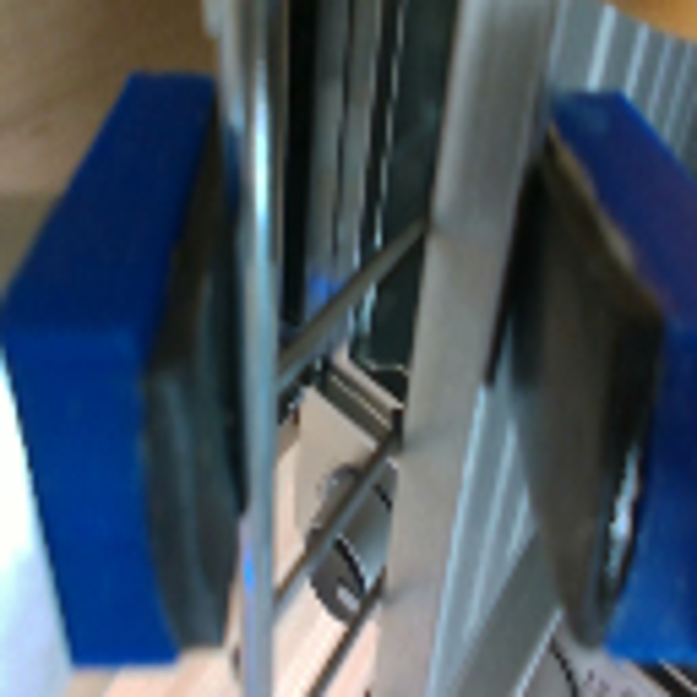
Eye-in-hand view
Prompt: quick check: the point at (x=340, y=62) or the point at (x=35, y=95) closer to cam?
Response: Comparing the point at (x=340, y=62) and the point at (x=35, y=95), the smaller distance from the camera belongs to the point at (x=35, y=95).

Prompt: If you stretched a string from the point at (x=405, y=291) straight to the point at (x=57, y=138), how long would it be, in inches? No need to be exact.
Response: The direct distance between the point at (x=405, y=291) and the point at (x=57, y=138) works out to 5 inches.

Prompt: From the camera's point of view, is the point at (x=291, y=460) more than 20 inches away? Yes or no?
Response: no

